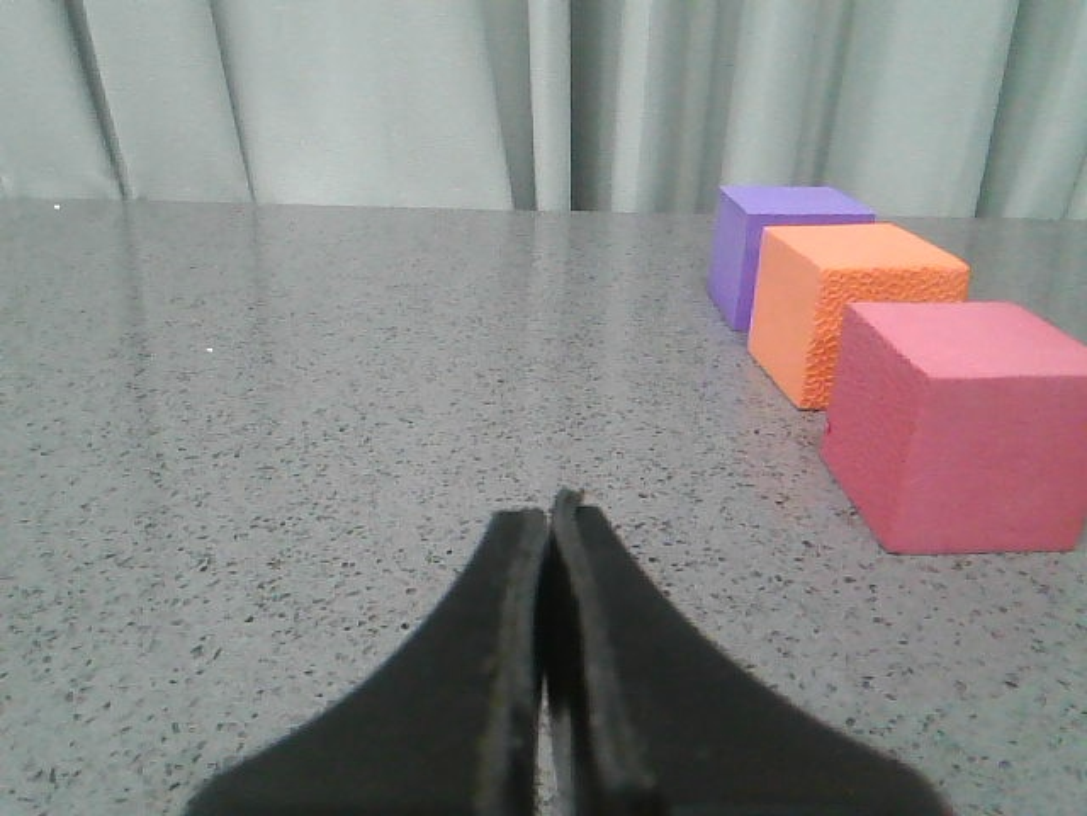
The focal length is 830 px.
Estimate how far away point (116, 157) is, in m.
0.624
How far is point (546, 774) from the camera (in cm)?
18.2
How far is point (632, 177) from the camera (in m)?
0.639
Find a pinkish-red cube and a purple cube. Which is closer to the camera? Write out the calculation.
Pinkish-red cube: at (957, 437), depth: about 23.4 cm
Purple cube: at (744, 211), depth: about 39.7 cm
Depths: 23.4 < 39.7
Closer to the camera: pinkish-red cube
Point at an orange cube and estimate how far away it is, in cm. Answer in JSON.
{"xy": [817, 271], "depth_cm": 31.7}
